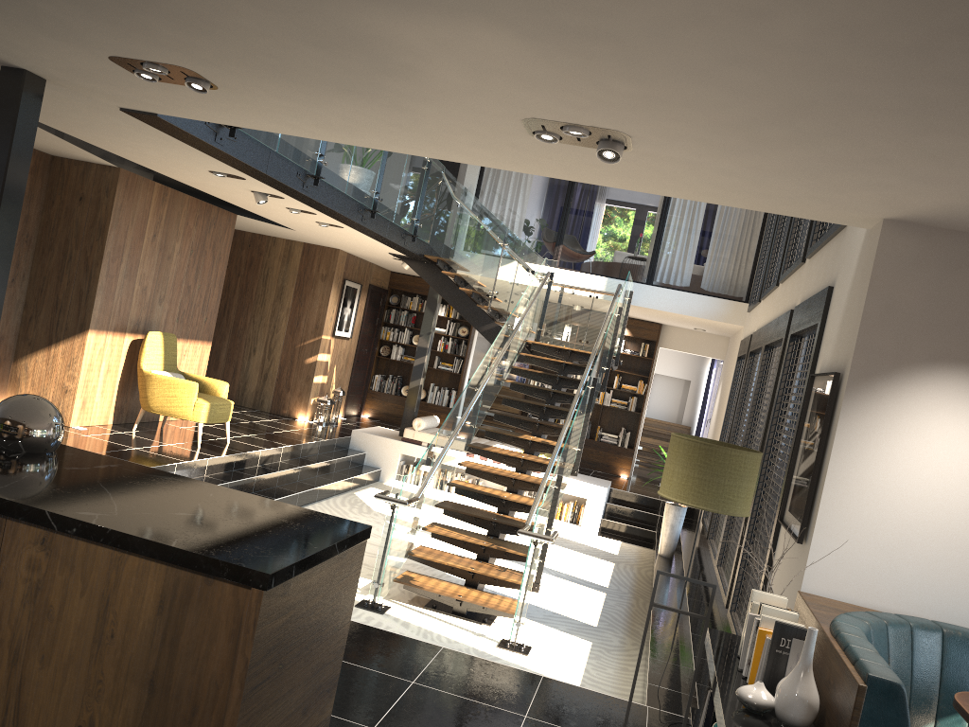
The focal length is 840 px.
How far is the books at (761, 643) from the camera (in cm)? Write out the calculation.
Endpoints: (797, 612), (747, 679)
Real size ~ 35.1 cm
Size in pixels = sqrt((797 - 747)**2 + (679 - 612)**2) = 84 px
Distance from the camera = focal length * real size / size in pixels = 840 * 35.1 / 84 = 351.0 cm
